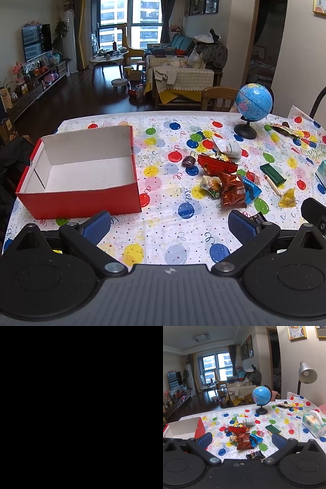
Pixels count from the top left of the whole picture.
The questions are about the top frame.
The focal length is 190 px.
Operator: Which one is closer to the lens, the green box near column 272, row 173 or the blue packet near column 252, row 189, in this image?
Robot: the blue packet
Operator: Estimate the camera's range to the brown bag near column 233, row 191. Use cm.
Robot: 40.7 centimeters
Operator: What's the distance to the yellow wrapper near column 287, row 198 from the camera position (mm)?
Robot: 425 millimeters
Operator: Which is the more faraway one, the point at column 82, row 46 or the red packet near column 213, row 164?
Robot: the point at column 82, row 46
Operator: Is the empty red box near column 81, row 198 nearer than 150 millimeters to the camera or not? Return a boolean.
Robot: false
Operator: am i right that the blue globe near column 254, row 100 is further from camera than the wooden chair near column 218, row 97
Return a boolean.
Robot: false
